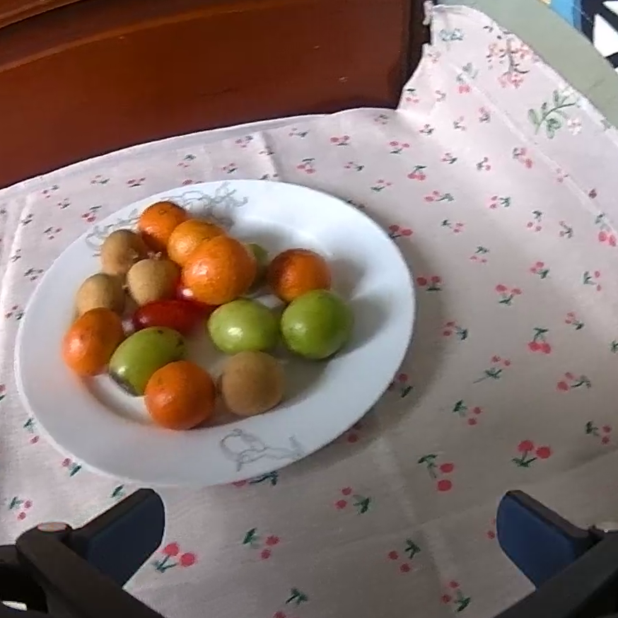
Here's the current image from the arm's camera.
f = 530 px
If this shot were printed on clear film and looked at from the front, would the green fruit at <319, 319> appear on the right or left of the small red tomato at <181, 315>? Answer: right
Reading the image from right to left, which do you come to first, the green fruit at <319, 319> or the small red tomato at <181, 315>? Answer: the green fruit
